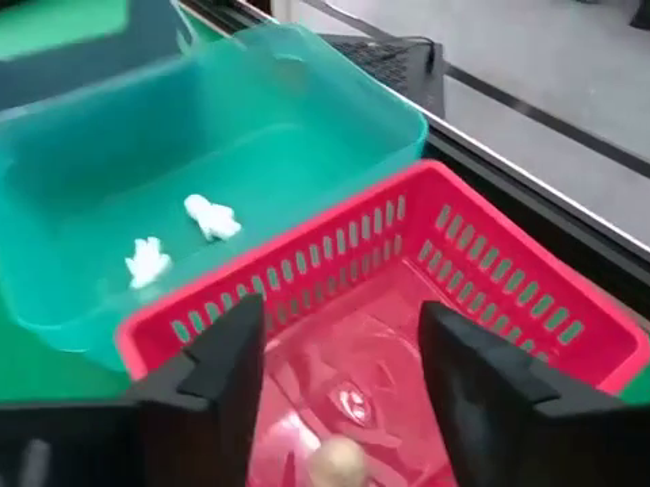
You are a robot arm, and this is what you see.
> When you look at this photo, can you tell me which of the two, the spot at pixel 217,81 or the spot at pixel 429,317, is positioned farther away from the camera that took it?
spot at pixel 217,81
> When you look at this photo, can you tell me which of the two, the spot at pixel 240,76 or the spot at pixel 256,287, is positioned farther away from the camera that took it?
spot at pixel 240,76
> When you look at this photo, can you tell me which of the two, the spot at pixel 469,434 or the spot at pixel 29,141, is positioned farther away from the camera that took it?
spot at pixel 29,141
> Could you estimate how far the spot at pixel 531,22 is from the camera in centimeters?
206.1
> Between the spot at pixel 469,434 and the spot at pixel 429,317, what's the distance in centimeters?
2.4
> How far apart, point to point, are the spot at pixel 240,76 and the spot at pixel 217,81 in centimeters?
1.5
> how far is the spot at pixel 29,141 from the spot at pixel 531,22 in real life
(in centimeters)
235.5
